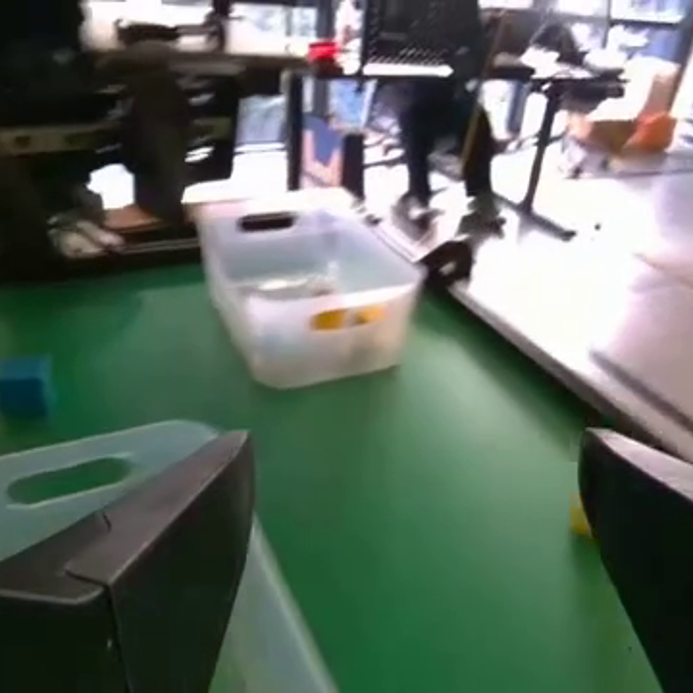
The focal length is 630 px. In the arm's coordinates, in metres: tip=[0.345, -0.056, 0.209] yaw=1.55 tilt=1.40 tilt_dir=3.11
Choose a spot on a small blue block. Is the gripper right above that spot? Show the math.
Small blue block: at (22, 378)
Going straight down, the gripper lands: below the picture
Error right in the picture ≈ -0.226 m
Error up in the picture ≈ 0.261 m
Picture right, in the arm's axes = (cos(yaw), sin(yaw)) = (cos(1.55), sin(1.55)) = (0.021, 1.000)
Picture up, in the arm's axes = (-sin(yaw), cos(yaw)) = (-1.000, 0.021)
Move = error right × picture right + error up × picture up = -0.226 × (0.021, 1.000) + 0.261 × (-1.000, 0.021) = (-0.266, -0.221) m
Target = tip + move = (0.345, -0.056) + (-0.266, -0.221) = (0.079, -0.277) m
Distance to move = √((-0.266)² + (-0.221)²) = 0.346 m
Lined up (within 0.02 m)? 0.346 ≥ 0.02, so no
